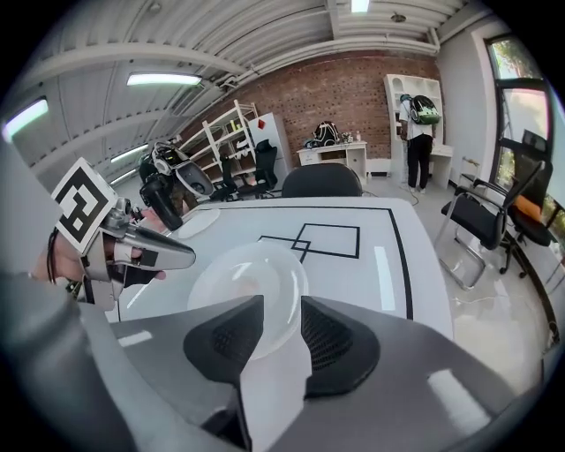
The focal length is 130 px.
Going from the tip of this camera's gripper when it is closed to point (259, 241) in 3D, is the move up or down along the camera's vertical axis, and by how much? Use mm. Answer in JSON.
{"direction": "up", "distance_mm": 32}

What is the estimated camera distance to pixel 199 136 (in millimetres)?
2524

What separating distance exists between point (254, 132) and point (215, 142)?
98.9cm

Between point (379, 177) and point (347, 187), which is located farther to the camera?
point (379, 177)

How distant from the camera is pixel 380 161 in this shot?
6.882 feet

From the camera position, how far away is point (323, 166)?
23.96 inches

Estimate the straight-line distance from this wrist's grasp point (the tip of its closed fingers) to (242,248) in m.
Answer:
0.107

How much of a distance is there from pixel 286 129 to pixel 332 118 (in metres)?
0.953

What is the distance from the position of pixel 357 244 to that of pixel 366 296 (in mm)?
76

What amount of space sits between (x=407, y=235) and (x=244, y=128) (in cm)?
282.3

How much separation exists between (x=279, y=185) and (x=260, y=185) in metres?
0.816

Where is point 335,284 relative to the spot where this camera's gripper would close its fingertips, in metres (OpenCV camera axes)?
(0.066, 0.008, 0.030)

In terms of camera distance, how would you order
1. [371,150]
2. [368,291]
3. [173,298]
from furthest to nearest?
[371,150] → [173,298] → [368,291]

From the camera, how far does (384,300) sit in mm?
104

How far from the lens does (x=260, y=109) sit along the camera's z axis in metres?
2.254

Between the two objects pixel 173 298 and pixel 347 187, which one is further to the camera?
pixel 347 187

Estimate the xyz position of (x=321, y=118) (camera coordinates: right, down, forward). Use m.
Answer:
(0.742, -2.132, 2.067)

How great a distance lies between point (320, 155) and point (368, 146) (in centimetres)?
96.4

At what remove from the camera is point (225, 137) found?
226.2cm

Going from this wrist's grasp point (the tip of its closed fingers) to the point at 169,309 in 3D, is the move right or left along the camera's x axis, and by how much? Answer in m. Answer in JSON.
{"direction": "left", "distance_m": 0.174}

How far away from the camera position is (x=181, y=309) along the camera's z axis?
0.151m

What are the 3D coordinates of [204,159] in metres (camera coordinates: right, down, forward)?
(-2.299, -2.062, 3.302)

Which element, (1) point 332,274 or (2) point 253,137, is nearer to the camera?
(1) point 332,274

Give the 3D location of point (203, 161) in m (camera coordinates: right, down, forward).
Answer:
(-2.361, -2.015, 3.366)

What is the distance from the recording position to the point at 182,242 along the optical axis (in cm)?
32.1

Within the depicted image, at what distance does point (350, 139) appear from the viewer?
1.786 m

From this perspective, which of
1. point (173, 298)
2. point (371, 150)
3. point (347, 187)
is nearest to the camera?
point (173, 298)
